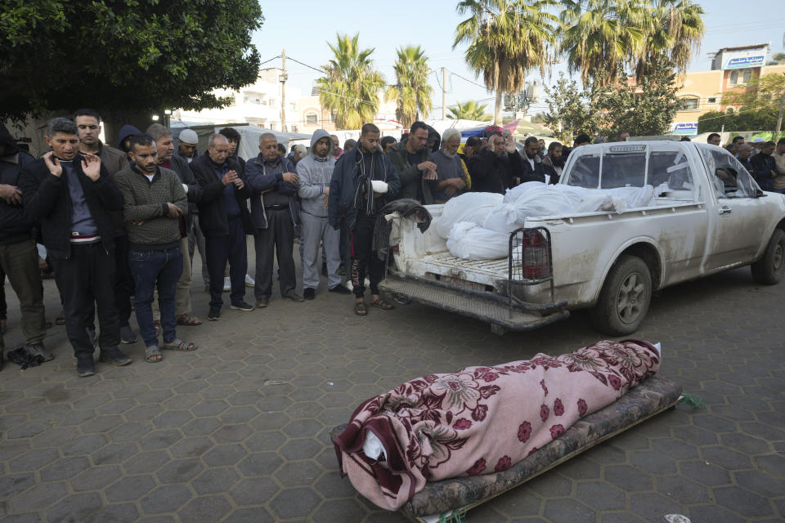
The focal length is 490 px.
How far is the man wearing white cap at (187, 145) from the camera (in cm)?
564.5
